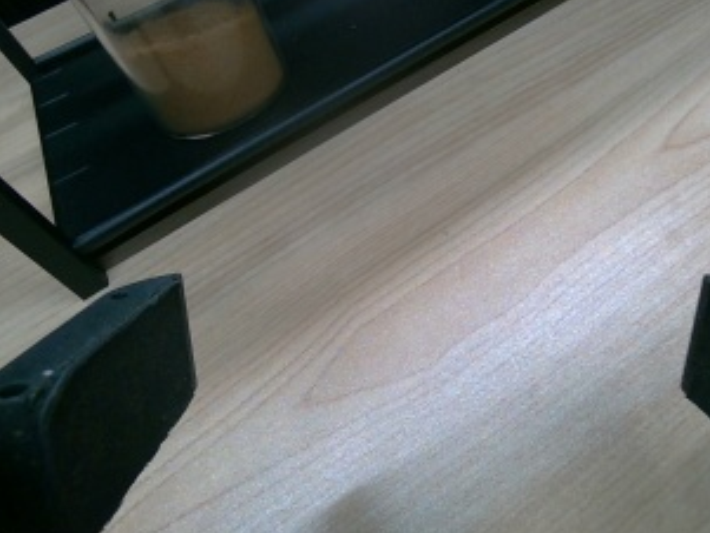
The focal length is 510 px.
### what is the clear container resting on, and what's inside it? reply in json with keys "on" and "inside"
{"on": "black shelf", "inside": "something brown"}

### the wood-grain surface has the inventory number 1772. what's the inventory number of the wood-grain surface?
the wood-grain surface's inventory number is 1772.

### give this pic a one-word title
tabletop

### How much farther off is the surface at <45, 166> than the surface at <513, 338>? [centimetres] Leave out the unit.
8.4

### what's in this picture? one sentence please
a clear container with something brown in it stands on a black shelf or tray over a light wood-grain surface, with dark gripper fingers at the left and right edges.

### is the black metal shelf seen at <97, 159> nearer to camera compared to the surface at <222, 15>
Write 1 for yes and 0 for no.
0

### Find the depth of the surface at <628, 112>. [centimetres] Leave out the unit.
14.7

